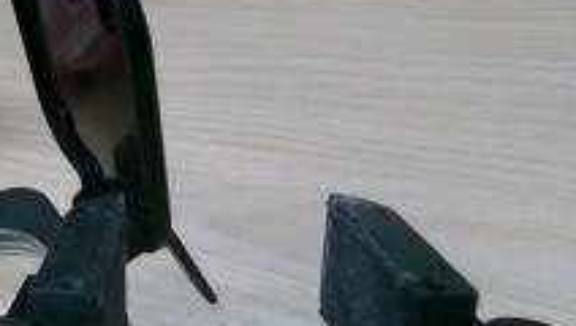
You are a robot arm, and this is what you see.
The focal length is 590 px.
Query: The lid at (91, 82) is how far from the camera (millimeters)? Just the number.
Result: 130
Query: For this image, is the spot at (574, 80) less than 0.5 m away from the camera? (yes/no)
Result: yes
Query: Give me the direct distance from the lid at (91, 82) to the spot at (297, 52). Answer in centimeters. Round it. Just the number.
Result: 23
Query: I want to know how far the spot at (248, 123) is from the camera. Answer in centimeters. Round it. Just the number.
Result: 31
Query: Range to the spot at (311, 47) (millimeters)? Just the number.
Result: 349
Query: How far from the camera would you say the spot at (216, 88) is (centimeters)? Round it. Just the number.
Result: 33
